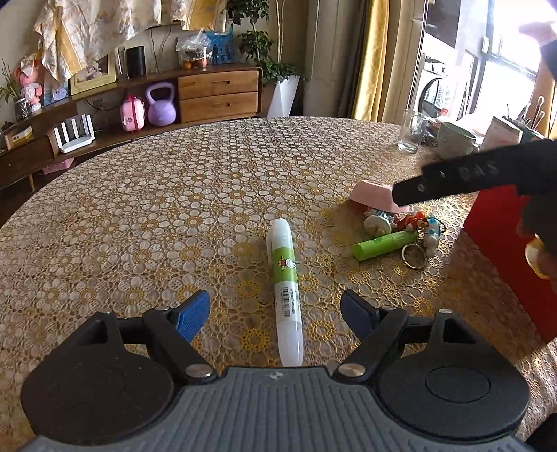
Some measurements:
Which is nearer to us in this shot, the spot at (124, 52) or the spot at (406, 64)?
Pretty sure it's the spot at (124, 52).
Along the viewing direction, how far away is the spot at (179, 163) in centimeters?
It's about 36 cm away.
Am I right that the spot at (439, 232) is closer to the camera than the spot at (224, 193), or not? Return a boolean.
True
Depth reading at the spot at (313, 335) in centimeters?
About 18 cm from the camera.
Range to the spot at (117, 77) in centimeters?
I'd say 120 cm.
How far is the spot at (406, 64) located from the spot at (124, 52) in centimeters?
It comes to 180 cm.
